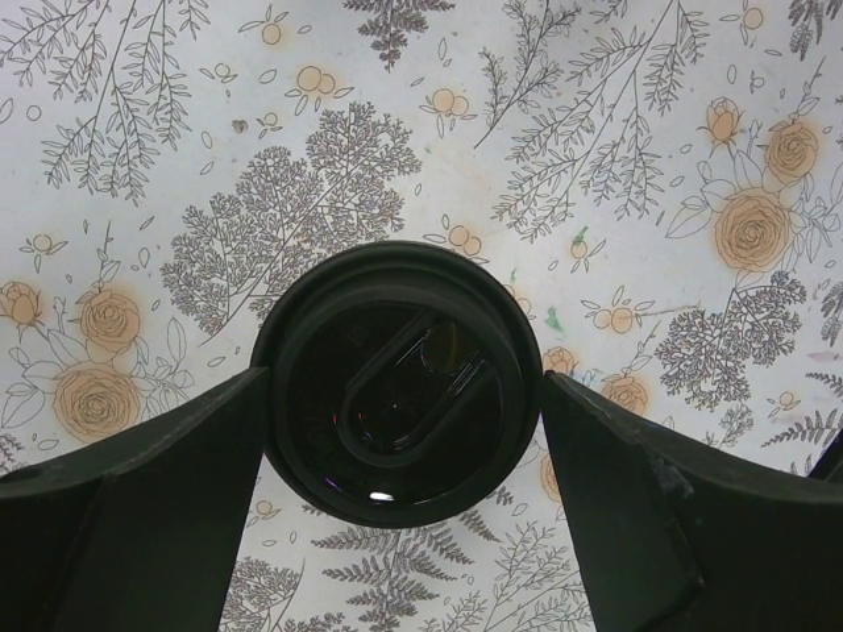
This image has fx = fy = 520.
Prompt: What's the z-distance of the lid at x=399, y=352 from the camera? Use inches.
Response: 5.6 inches

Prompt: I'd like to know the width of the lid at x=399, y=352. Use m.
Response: 0.078 meters

